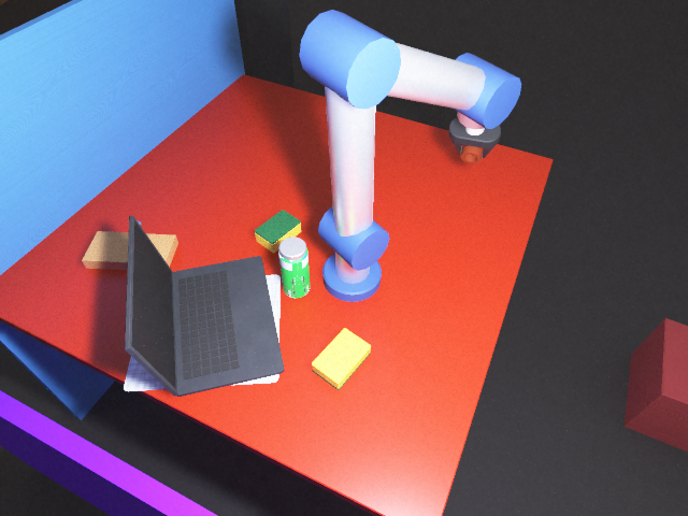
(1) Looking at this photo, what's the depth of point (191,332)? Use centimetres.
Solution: The depth at point (191,332) is 104.4 cm.
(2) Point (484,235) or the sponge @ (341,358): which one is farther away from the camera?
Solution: Depth comparison of point (484,235) and the sponge @ (341,358): the farther is point (484,235).
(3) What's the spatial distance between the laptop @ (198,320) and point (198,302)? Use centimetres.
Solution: Taking depth into account, the laptop @ (198,320) and point (198,302) are 5.0 cm apart.
